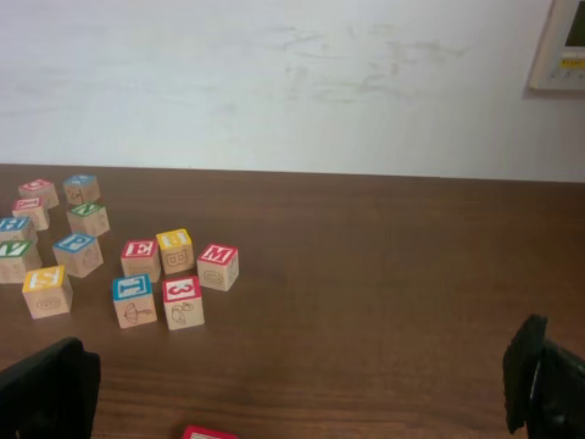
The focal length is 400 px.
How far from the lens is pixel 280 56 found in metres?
0.545

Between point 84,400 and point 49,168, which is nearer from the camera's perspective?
point 84,400

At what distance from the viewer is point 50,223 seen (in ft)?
1.533

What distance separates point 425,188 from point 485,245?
155 mm

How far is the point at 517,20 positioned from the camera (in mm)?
530

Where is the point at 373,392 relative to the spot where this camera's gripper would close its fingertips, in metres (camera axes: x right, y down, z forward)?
(0.061, 0.090, 0.192)

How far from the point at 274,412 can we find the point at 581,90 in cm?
61.5

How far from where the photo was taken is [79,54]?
1.778 ft

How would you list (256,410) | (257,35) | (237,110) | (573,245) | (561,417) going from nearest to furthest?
(561,417) < (256,410) < (573,245) < (257,35) < (237,110)

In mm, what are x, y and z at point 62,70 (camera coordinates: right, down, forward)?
(-330, -214, 552)

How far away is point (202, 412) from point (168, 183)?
38.6 cm

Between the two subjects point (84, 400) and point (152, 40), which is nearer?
point (84, 400)

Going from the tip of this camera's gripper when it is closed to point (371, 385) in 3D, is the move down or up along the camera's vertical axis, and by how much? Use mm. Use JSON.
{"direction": "down", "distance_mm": 87}

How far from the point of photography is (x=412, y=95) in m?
0.576

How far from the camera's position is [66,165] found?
24.68 inches

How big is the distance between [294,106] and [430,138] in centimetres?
21.4

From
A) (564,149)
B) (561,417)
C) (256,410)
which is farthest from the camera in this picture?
(564,149)

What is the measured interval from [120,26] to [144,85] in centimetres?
8.1

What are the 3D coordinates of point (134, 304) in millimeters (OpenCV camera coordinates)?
(-130, 70, 322)

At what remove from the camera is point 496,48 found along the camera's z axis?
0.545 meters

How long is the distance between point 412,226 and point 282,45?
29.8cm

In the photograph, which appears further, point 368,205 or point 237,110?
point 237,110

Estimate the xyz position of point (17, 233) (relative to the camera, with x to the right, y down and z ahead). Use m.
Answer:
(-0.284, 0.015, 0.397)

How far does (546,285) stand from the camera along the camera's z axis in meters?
0.405

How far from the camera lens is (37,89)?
56.6 centimetres

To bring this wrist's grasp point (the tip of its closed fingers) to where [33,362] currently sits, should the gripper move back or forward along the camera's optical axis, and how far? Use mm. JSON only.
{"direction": "back", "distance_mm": 22}

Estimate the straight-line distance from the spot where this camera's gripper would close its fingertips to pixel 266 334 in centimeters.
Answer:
24.4
